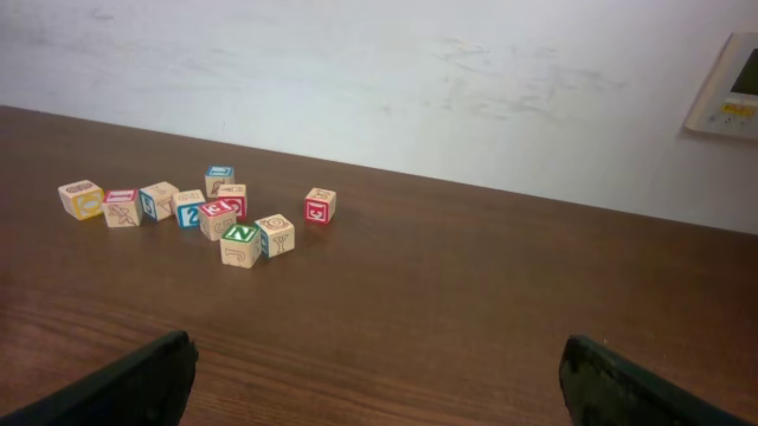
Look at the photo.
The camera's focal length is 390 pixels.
With left and right reversed by mistake, which of the tan block at column 79, row 194 or the pale block at column 277, row 228 would be picked as 'the one on the right'? -> the tan block
If the photo were rotated 360 degrees, which side would the tan block at column 79, row 194 end up on, right or left? -> left
Taking the pale block at column 277, row 228 as zero, is the gripper's sideways error toward the camera's right or left? -> right
